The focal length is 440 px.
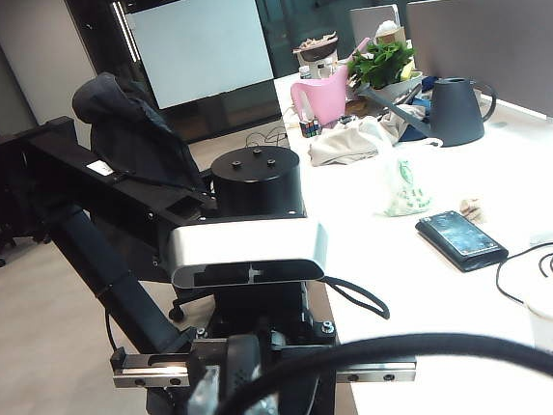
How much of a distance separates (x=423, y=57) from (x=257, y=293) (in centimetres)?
199.1

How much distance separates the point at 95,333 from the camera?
2.182 metres

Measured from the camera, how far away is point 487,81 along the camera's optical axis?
1479 mm

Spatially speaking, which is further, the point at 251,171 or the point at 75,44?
the point at 75,44

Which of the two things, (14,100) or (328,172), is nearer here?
(328,172)

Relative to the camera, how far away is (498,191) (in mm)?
933

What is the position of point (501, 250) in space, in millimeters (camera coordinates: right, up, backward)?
(363, -69, -714)

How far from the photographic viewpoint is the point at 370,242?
0.885m

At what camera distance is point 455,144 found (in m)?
1.245

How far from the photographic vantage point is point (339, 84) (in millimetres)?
1703

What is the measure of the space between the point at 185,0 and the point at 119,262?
14.012 ft

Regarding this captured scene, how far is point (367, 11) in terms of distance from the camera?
2.888 m

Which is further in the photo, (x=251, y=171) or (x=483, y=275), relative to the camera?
(x=483, y=275)

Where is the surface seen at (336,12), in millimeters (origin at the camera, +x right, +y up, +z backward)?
(614, 2006, -4561)

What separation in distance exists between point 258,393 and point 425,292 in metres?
0.677

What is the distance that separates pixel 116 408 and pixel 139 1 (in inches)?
157.06

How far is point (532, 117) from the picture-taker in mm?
1269

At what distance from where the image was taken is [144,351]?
509 millimetres

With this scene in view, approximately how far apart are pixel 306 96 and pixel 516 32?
29.64 inches

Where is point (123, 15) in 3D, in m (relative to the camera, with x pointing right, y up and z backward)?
(-1.547, 1.931, -4.462)

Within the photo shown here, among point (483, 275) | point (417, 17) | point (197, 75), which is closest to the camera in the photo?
point (483, 275)

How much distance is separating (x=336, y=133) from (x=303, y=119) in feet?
1.505

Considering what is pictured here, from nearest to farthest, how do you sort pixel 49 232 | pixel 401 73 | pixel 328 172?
1. pixel 49 232
2. pixel 328 172
3. pixel 401 73
